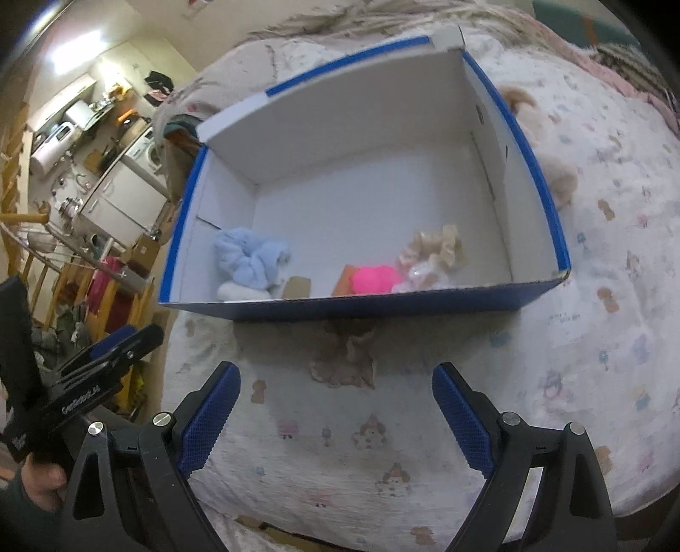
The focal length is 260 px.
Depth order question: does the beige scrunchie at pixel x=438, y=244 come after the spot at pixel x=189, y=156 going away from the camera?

no

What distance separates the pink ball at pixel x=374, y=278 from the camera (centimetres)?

22.4

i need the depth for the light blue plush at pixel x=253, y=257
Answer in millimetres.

284

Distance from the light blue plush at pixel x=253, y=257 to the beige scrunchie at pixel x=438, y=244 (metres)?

0.197

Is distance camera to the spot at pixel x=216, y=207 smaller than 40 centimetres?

yes

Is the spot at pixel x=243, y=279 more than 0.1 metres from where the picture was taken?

yes

